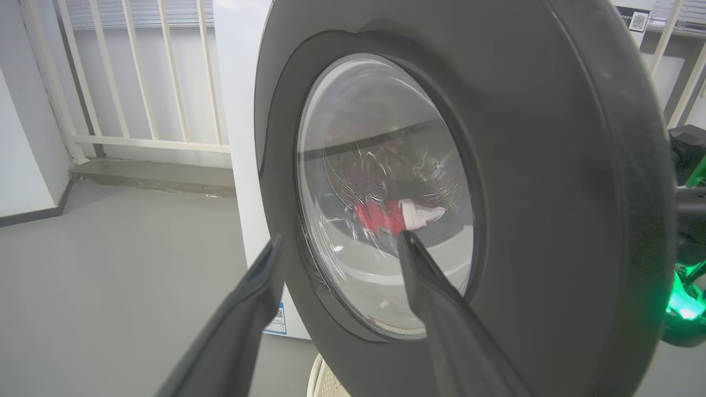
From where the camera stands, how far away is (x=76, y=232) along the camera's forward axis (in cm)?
108.6

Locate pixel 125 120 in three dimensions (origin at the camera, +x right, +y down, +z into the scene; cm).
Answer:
(-123.0, -50.6, 139.6)

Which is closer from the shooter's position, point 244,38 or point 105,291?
point 244,38

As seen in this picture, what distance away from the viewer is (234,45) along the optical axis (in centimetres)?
38.5

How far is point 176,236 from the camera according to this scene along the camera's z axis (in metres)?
1.10

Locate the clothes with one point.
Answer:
(394, 215)

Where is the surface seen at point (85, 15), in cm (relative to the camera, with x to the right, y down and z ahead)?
(-126.8, -94.2, 116.4)

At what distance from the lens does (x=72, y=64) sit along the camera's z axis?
4.217 ft

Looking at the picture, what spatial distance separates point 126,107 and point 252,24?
4.879 feet

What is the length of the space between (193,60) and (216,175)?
579 millimetres

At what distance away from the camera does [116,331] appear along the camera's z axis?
0.67 meters

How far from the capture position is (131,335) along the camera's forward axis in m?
0.66

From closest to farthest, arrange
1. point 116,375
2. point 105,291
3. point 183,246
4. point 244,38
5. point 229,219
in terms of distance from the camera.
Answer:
point 244,38 → point 116,375 → point 105,291 → point 183,246 → point 229,219

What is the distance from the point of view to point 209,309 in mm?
759

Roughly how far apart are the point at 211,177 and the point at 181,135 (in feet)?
0.85

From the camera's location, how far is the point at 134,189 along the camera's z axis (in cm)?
149.8

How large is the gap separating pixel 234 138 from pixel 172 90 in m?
1.20

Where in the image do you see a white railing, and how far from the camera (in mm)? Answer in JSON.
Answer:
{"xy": [140, 82], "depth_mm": 1260}

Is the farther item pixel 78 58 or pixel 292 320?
pixel 78 58
